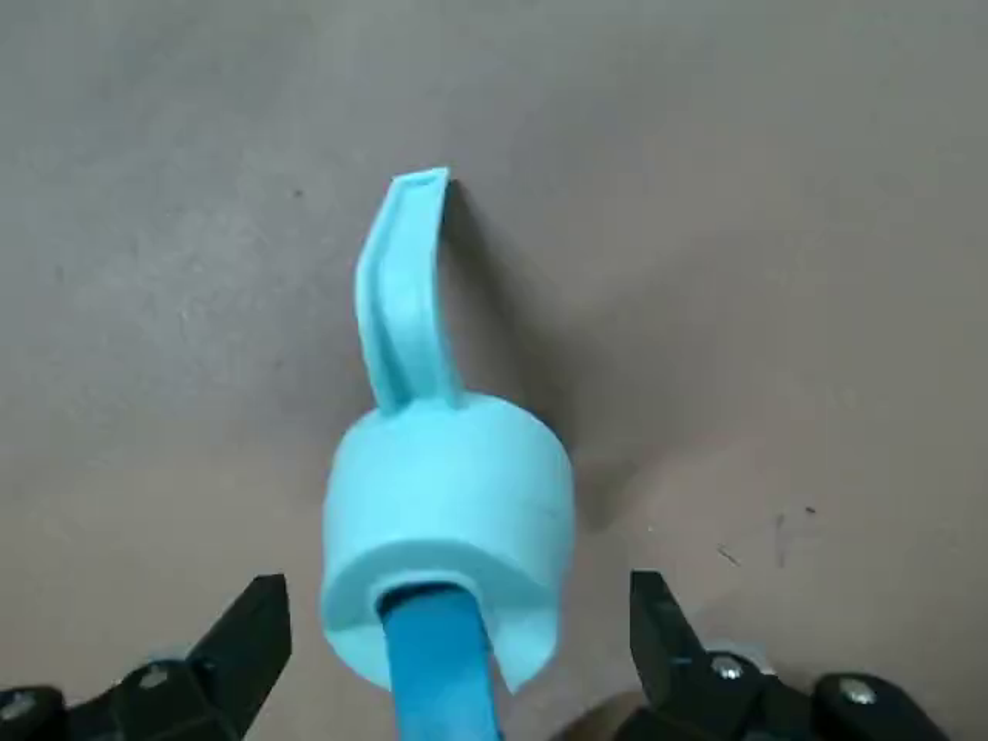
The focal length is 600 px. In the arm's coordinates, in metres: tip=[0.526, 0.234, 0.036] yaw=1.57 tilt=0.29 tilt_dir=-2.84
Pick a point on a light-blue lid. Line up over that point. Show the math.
Light-blue lid: pixel (450, 531)
Where the gripper would land: (463, 582)
Gap right in the image ≈ 0.002 m
Gap up in the image ≈ 0.017 m
Image right, in the arm's axes = (cos(yaw), sin(yaw)) = (cos(1.57), sin(1.57)) = (0.001, 1.000)
Image up, in the arm's axes = (-sin(yaw), cos(yaw)) = (-1.000, 0.001)
Move = gap right × image right + gap up × image up = 0.002 × (0.001, 1.000) + 0.017 × (-1.000, 0.001) = (-0.017, 0.002) m
Target = tip + move = (0.526, 0.234) + (-0.017, 0.002) = (0.509, 0.236) m
Distance to move = √((-0.017)² + 0.002²) = 0.017 m
Lined up already (within 0.02 m)? 0.017 < 0.02, so yes
